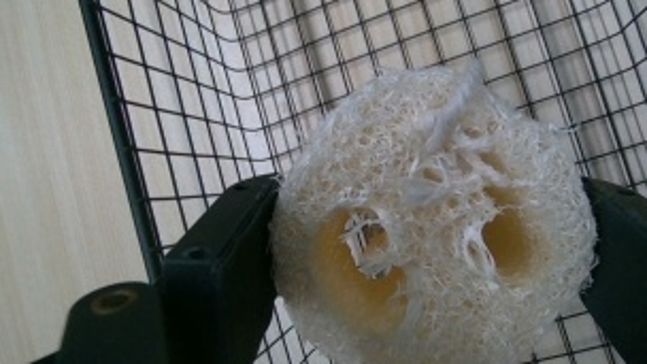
### Does the loofah sponge at <433, 224> measure wider than 2 centimetres across? Answer yes or no.
Yes

### What depth does the camera see the basket at <254, 11> at? Give it in centimeters. Round it. Answer in a sentence.
Relative to the camera, the basket at <254, 11> sits at a depth of 20 centimetres.

### What's the distance from my viewpoint to the loofah sponge at <433, 224>? Give it in centimeters. Round it. Answer in a sentence.
Looking through the camera, the loofah sponge at <433, 224> is about 7 centimetres away.

### How far off is the loofah sponge at <433, 224> from the basket at <254, 11>? Give it in centimeters. Round it. Answer in a sentence.
The direct distance between the basket at <254, 11> and the loofah sponge at <433, 224> works out to 16 centimetres.

